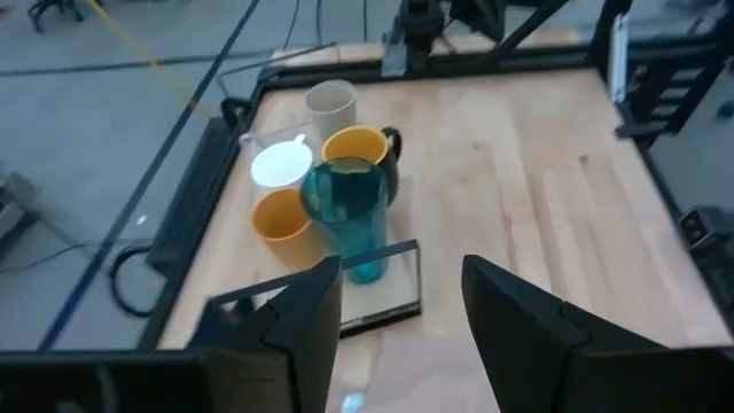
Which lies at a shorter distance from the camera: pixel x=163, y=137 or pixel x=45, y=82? pixel x=163, y=137
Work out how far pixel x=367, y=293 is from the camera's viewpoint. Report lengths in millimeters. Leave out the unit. 481
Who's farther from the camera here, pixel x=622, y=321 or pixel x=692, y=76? pixel x=692, y=76
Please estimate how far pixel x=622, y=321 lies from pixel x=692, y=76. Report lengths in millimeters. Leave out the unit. 626
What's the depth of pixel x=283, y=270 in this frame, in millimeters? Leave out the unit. 510
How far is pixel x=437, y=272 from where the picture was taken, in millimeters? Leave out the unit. 536
